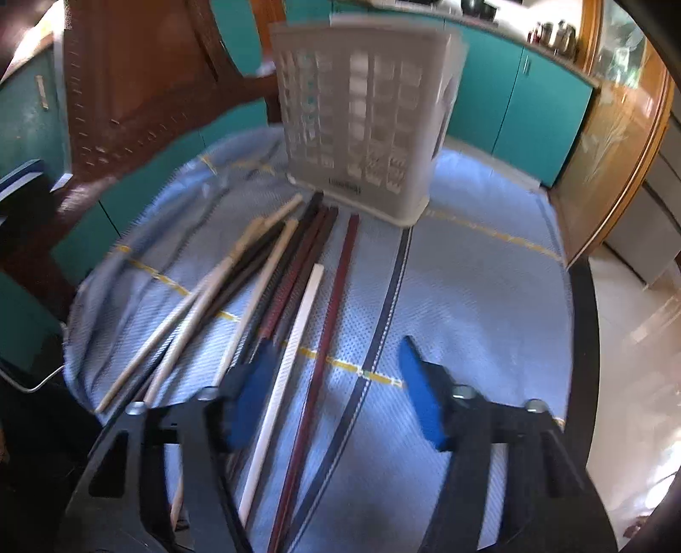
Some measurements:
**The spot at pixel x=389, y=407 vs the basket at x=362, y=115, which is nearer the lens?
1) the spot at pixel x=389, y=407
2) the basket at x=362, y=115**
1) the spot at pixel x=389, y=407

**Tell me the distance from the viewpoint to the spot at pixel x=324, y=416. I need it in inches.**
5 in.

**As seen in the photo, which lies farther from the camera: the spot at pixel x=204, y=463 or the spot at pixel x=251, y=100?
1) the spot at pixel x=251, y=100
2) the spot at pixel x=204, y=463**
1) the spot at pixel x=251, y=100

**Out of the spot at pixel x=380, y=269 and the spot at pixel x=296, y=172, which one is the farther away?
1) the spot at pixel x=296, y=172
2) the spot at pixel x=380, y=269**
1) the spot at pixel x=296, y=172

**Say the depth of the spot at pixel x=373, y=419.
1) 5 in
2) 8 in**
1) 5 in

**What is the Euclidean distance between the spot at pixel x=251, y=100 and the basket at x=362, y=115?
1) 9 in
2) 4 in
3) 6 in**
1) 9 in

**From the spot at pixel x=204, y=463, how far is the spot at pixel x=373, y=419?
1) 8 in
2) 2 in
3) 4 in**
3) 4 in

